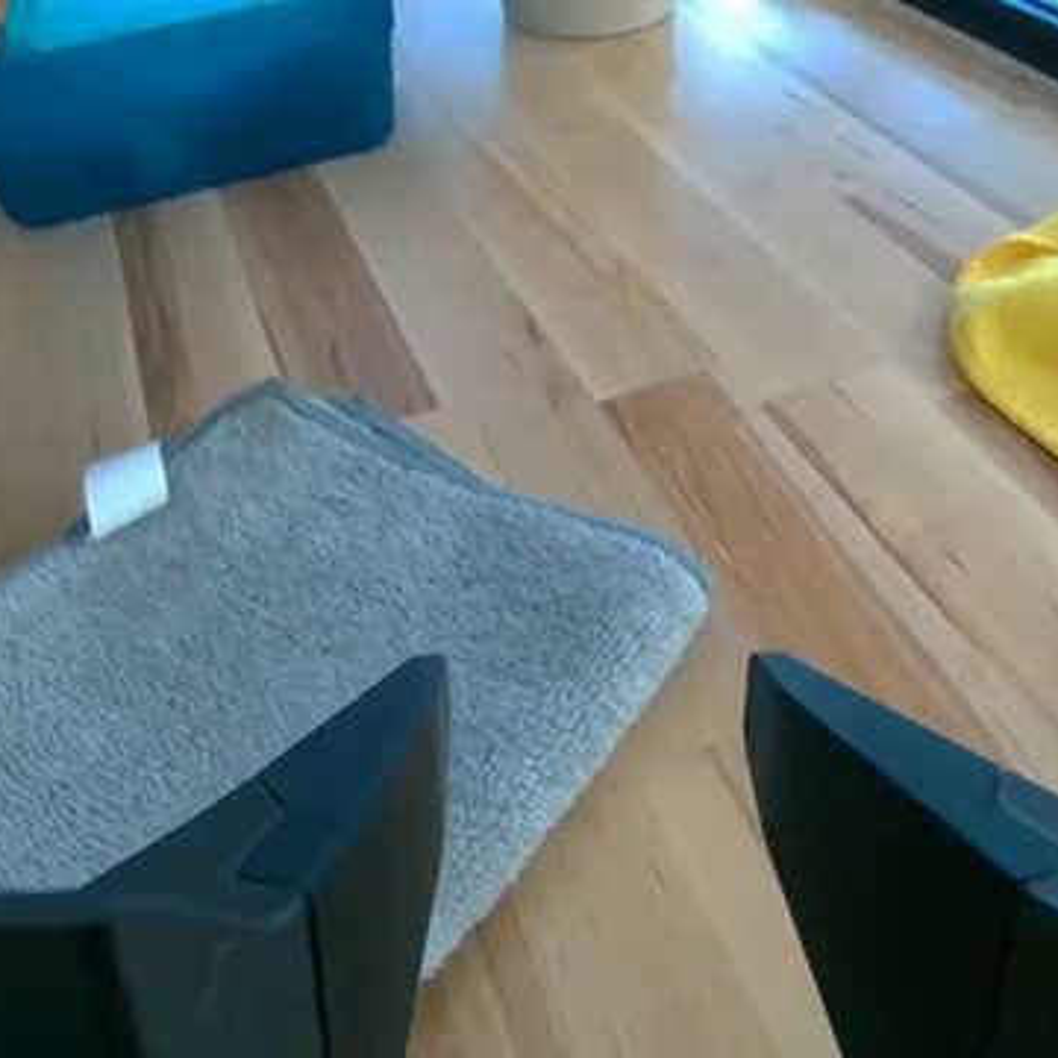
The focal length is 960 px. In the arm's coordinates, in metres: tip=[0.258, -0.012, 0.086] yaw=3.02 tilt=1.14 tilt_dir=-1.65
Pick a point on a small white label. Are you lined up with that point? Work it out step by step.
Small white label: pixel (127, 489)
Going straight down, the gripper lands at: (619, 995)
Gap right in the image ≈ -0.121 m
Gap up in the image ≈ 0.123 m
Image right, in the arm's axes = (cos(yaw), sin(yaw)) = (cos(3.02), sin(3.02)) = (-0.993, 0.121)
Image up, in the arm's axes = (-sin(yaw), cos(yaw)) = (-0.121, -0.993)
Move = gap right * image right + gap up * image up = -0.121 * (-0.993, 0.121) + 0.123 * (-0.121, -0.993) = (0.105, -0.137) m
Target = tip + move = (0.258, -0.012) + (0.105, -0.137) = (0.363, -0.149) m
Length of the move = sqrt(0.105^2 + (-0.137)^2) = 0.173 m
Lined up (within 0.02 m)? 0.173 >= 0.02, so no
